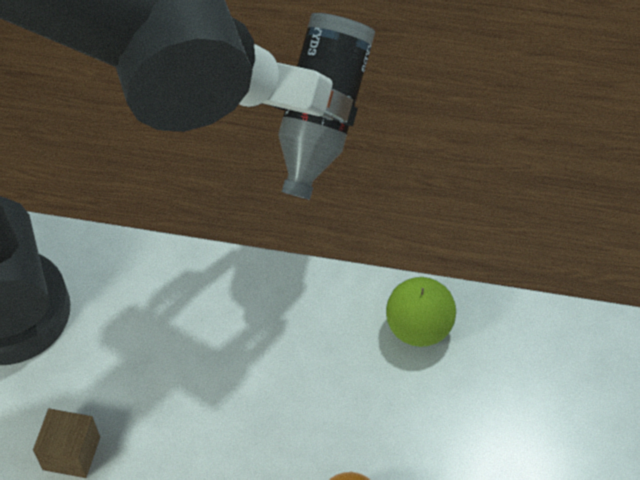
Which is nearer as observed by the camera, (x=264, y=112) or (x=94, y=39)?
(x=94, y=39)

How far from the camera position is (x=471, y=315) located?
1383mm

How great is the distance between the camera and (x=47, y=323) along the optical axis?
4.432ft

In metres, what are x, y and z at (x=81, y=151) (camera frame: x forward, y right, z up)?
(2.361, -0.446, 0.166)

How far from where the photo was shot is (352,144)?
2352 mm

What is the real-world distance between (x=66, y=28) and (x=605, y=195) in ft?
4.86

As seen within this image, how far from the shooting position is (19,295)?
4.217 feet

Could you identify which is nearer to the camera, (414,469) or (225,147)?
(414,469)

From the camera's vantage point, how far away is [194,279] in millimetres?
1421

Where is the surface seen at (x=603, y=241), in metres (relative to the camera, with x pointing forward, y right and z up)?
(2.209, 0.497, -0.003)

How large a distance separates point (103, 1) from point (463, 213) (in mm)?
1363

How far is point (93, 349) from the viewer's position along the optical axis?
1371mm

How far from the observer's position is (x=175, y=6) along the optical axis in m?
0.98

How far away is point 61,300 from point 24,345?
0.06m

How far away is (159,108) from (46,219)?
0.51 meters

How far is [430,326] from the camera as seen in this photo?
1313 mm

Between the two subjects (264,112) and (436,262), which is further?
(264,112)

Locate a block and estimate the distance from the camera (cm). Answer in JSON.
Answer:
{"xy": [66, 443], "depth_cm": 125.4}
